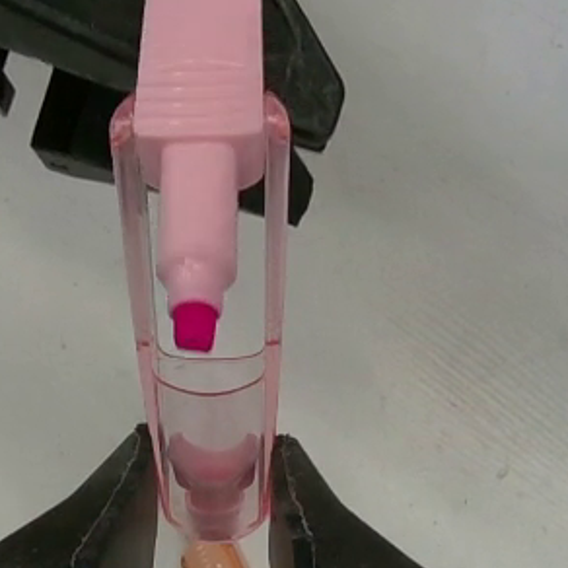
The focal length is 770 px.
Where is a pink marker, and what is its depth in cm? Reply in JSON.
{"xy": [197, 135], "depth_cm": 10.7}
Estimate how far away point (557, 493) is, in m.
0.354
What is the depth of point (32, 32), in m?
0.134
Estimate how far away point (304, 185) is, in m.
0.205
